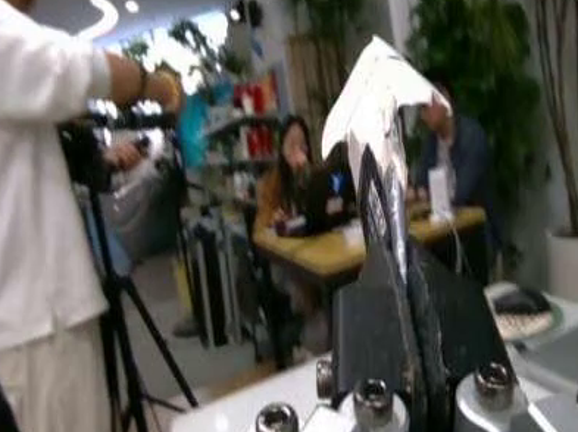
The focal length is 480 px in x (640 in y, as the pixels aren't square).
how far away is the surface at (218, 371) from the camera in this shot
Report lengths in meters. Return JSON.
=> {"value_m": 3.15}
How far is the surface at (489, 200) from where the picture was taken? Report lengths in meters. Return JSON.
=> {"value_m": 2.47}
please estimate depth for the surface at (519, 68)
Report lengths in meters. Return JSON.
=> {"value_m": 2.61}
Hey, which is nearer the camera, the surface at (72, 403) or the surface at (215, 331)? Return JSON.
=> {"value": "surface at (72, 403)"}
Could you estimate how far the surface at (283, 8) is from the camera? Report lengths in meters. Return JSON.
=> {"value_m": 4.29}
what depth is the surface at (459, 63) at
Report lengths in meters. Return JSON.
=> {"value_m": 2.68}
